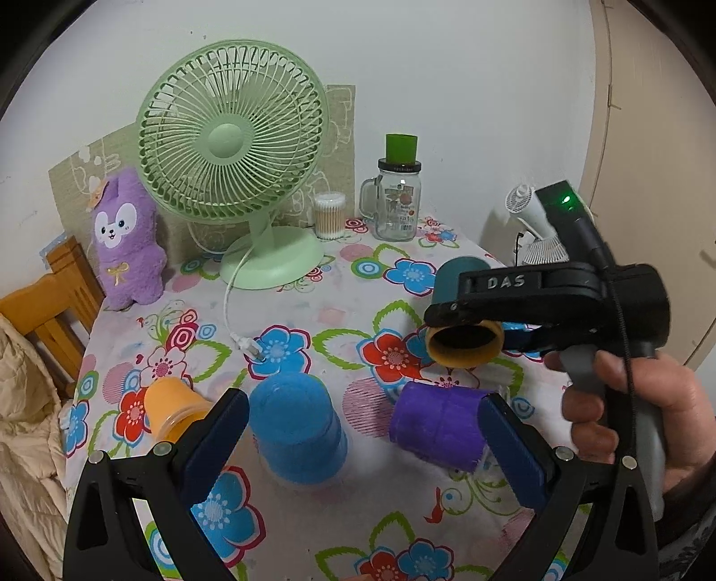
<question>Turning the photo upside down by spinning it 180 degrees, on which side would the purple plush toy appear, right or left?</question>
<answer>right</answer>
<question>To make the purple plush toy's bounding box enclose the purple cup at <433, 422> as well, do you extend it on the left or right side?</question>
<answer>right</answer>
<question>If I drag the green desk fan straight toward the green lid, which way does it move in the image, right or left?</question>
<answer>right</answer>
<question>Which would a lidar pulse from the camera bounce back from later: the green desk fan or the green lid?</question>
<answer>the green lid</answer>
<question>To wedge a folded napkin into the gap between the green desk fan and the purple cup at <433, 422>, which side of the green desk fan should it go against, from the camera's view: right or left?</question>
<answer>right</answer>
